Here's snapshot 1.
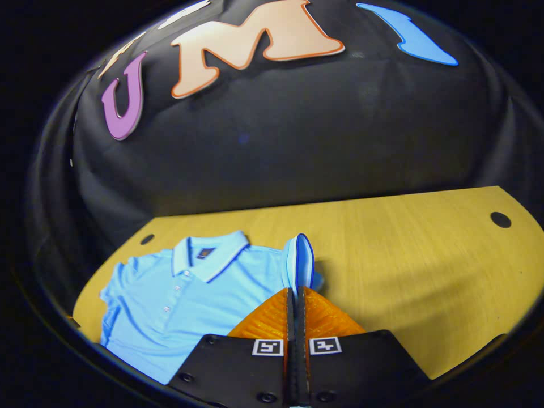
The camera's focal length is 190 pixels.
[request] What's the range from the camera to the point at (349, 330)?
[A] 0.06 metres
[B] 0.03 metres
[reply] A
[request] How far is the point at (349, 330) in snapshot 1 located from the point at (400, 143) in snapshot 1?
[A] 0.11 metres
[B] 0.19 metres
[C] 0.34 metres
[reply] C
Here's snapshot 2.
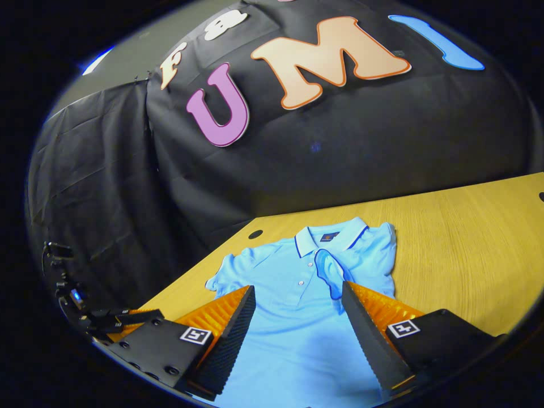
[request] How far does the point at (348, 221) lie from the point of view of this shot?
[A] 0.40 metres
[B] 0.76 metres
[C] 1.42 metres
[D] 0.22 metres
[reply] A
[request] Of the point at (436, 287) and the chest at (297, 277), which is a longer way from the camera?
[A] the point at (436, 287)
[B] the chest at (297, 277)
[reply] B
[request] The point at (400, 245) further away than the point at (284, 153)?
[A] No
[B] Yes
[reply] A
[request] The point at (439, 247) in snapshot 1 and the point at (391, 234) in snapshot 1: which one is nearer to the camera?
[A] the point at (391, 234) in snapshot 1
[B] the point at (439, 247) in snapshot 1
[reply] B
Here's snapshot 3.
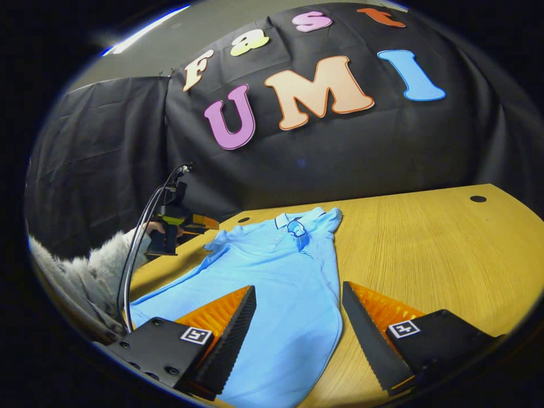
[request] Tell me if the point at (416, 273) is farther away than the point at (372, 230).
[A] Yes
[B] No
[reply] B
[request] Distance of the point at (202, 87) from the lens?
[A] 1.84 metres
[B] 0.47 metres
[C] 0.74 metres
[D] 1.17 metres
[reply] C
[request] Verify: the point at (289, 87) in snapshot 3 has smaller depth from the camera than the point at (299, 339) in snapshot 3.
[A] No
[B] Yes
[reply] A
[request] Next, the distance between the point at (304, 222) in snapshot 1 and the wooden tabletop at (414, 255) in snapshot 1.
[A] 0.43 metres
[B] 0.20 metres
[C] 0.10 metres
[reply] B
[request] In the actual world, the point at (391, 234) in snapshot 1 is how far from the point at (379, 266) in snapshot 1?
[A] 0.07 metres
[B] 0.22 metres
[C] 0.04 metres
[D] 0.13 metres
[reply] A
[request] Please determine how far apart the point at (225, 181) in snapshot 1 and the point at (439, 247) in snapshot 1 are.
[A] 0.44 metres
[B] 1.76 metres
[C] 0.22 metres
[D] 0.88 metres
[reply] A
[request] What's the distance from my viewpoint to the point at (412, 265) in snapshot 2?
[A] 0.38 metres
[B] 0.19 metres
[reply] B
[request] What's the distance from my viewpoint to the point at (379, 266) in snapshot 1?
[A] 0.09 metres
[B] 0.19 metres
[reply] B
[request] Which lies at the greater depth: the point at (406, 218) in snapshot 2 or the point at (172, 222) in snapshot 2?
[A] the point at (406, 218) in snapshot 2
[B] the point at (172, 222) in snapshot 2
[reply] B
